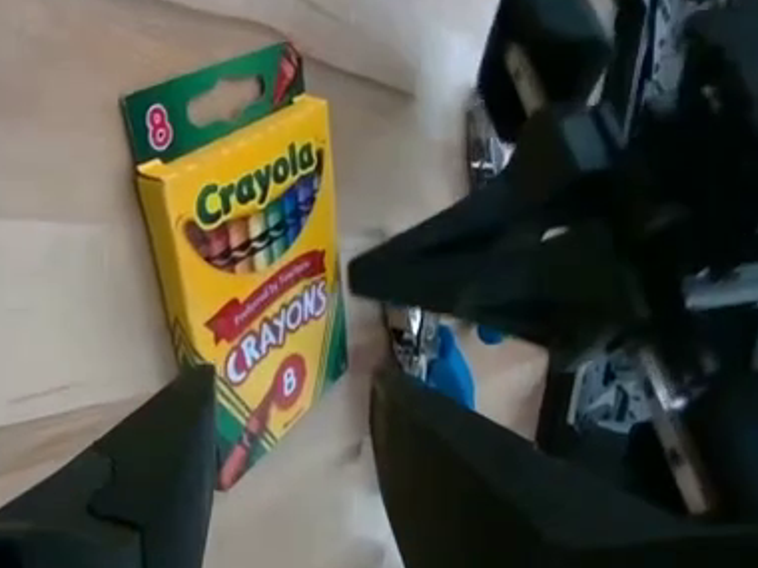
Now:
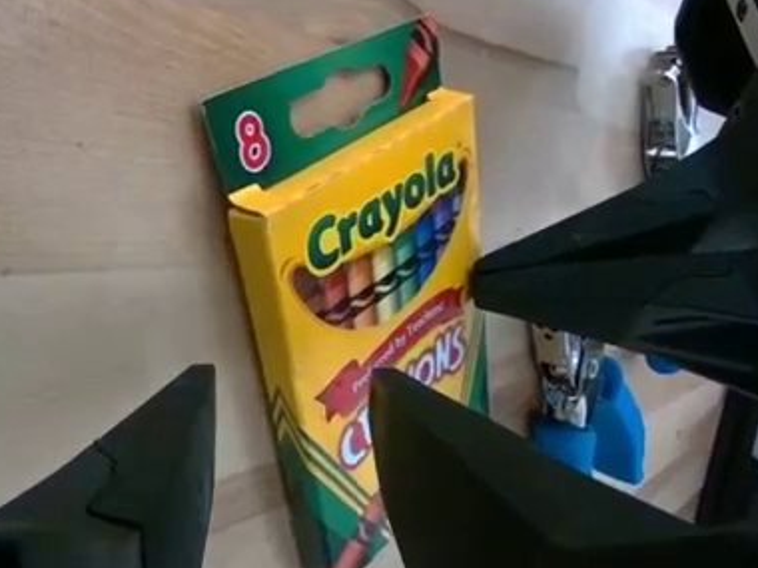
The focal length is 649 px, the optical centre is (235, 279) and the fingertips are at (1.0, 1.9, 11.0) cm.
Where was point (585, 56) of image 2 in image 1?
[420, 84]
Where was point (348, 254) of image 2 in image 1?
[228, 214]
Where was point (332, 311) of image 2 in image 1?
[216, 258]
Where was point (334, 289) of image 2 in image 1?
[218, 241]
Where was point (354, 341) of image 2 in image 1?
[235, 283]
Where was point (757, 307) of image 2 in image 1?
[534, 287]
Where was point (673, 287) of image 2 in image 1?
[482, 274]
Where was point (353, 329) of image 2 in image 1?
[234, 273]
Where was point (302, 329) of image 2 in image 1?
[193, 270]
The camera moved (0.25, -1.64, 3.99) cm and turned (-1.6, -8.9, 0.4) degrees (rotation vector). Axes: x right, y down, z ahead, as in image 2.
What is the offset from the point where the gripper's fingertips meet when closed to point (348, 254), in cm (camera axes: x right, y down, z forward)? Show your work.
In image 1: (228, 214)
Lens distortion: small
With the camera's turn undone = (228, 214) rotated by (1.6, 8.9, -0.4) degrees = (329, 195)
Parallax in y = 195 - 254 = -59 px
Pixels from centre = 195 - 279 = -84 px
Depth = (focal length * move down - pixels from centre * move ahead) / parallax = (649 * (-1.64) - (-84) * 3.99) / (-59) = (-1064.36 - (-335.16)) / (-59) = -729.2 / (-59) = 12.4 cm
Right of the camera = (x - centre x) * depth / focal length = (348 - 235) * 12.4 / 649 = 2.2 cm
Down from the camera = (y - centre y) * depth / focal length = (254 - 279) * 12.4 / 649 = -0.5 cm
Offset = (right, down, depth) - fingertips = (2.2, -0.5, 12.4) - (1.0, 1.9, 11.0) = (1.2, -2.4, 1.4) cm
Between the fingers? no
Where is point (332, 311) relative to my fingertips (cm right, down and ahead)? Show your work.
In image 1: (216, 258)
Lens distortion: small
With the camera's turn undone = (216, 258) rotated by (1.6, 8.9, -0.4) degrees = (317, 239)
Parallax in y = 239 - 311 = -72 px
Pixels from centre = 239 - 279 = -40 px
Depth = (focal length * move down - pixels from centre * move ahead) / parallax = (649 * (-1.64) - (-40) * 3.99) / (-72) = (-1064.36 - (-159.6)) / (-72) = -904.76 / (-72) = 12.6 cm
Right of the camera = (x - centre x) * depth / focal length = (332 - 235) * 12.6 / 649 = 1.9 cm
Down from the camera = (y - centre y) * depth / focal length = (311 - 279) * 12.6 / 649 = 0.6 cm
Offset = (right, down, depth) - fingertips = (1.9, 0.6, 12.6) - (1.0, 1.9, 11.0) = (0.9, -1.3, 1.6) cm
Between the fingers? no
